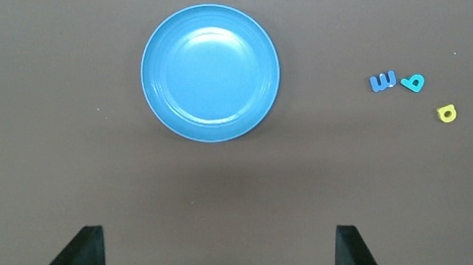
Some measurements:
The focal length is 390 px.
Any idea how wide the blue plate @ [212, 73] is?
0.198 m
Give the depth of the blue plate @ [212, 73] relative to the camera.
0.573 m
